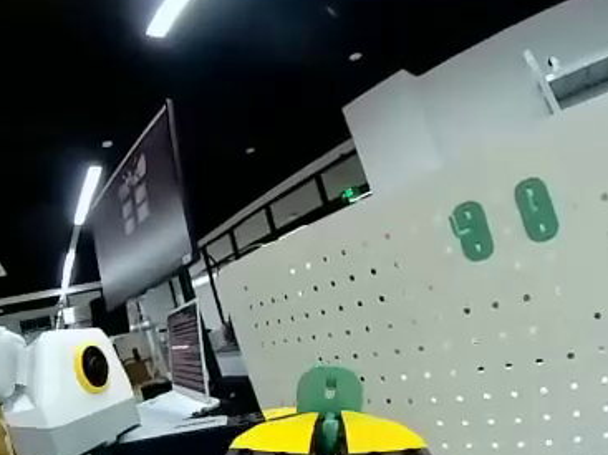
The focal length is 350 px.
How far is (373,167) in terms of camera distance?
296.4cm

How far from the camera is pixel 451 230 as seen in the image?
25.5cm

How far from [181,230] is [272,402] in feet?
1.201

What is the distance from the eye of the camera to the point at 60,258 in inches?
172.44

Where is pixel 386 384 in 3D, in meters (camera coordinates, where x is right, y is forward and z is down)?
(0.079, 0.307, 0.151)

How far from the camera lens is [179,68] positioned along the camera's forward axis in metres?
2.240

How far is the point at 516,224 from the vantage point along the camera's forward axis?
8.57 inches

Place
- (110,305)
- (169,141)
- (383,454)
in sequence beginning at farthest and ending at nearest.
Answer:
(110,305), (169,141), (383,454)

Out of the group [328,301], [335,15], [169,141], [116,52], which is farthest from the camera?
[335,15]

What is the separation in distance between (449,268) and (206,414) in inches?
25.32

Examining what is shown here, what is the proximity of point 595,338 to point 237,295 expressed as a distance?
0.423m

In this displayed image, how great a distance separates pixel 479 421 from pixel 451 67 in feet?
9.874

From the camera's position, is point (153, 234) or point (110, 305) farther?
point (110, 305)

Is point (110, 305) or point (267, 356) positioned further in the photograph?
point (110, 305)

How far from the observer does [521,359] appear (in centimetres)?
21.6

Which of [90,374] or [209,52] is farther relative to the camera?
[209,52]

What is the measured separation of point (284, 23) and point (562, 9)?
2.198m

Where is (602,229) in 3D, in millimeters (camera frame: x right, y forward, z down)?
(197, 171, -3)

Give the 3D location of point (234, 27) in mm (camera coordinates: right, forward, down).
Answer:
(-475, 2038, -1341)

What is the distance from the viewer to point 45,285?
187.20 inches

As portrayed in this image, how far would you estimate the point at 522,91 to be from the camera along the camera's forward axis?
2.171m

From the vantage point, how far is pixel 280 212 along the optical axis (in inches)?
183.70

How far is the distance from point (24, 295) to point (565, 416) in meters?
6.488
